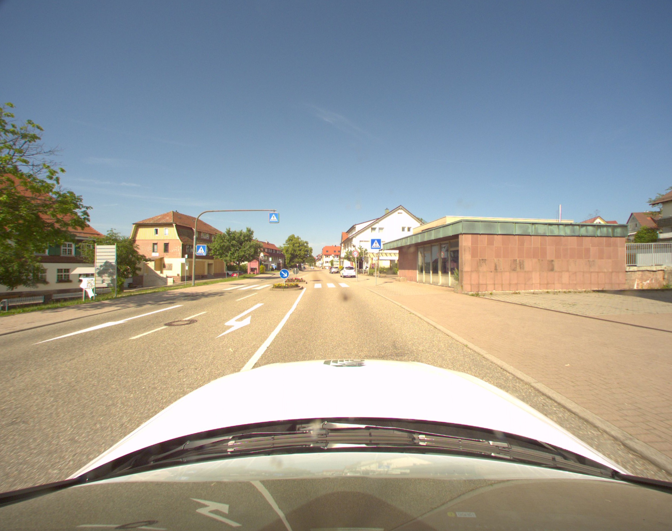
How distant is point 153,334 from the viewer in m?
5.73

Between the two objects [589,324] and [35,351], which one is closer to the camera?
[35,351]

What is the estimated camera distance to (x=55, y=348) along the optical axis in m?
4.87

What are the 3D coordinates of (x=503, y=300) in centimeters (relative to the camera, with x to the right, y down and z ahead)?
(630, 138, 972)

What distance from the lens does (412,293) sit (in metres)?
12.5

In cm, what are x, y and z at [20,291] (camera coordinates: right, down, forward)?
(-3935, 338, 3093)

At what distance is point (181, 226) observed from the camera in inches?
1897

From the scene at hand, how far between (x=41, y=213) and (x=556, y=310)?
16.7 m

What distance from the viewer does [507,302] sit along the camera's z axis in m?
9.26

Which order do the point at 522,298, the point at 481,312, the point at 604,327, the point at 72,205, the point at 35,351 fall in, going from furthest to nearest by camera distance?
the point at 522,298 > the point at 72,205 > the point at 481,312 > the point at 604,327 > the point at 35,351

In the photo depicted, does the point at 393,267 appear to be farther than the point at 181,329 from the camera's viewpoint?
Yes

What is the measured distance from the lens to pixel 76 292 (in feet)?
116

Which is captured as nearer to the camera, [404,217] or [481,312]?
[481,312]

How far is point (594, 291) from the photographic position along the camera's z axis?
12.1 metres

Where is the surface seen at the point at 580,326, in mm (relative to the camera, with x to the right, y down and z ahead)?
(5392, 1381, 5657)

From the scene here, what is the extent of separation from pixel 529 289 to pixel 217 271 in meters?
59.0

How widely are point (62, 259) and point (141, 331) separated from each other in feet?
142

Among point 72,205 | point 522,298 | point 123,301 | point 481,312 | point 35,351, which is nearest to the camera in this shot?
point 35,351

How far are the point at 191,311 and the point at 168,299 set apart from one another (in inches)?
183

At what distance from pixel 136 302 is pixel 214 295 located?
348 centimetres

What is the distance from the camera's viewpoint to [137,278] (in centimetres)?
4834

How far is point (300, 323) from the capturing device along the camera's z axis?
6712mm

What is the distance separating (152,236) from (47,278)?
16625 millimetres
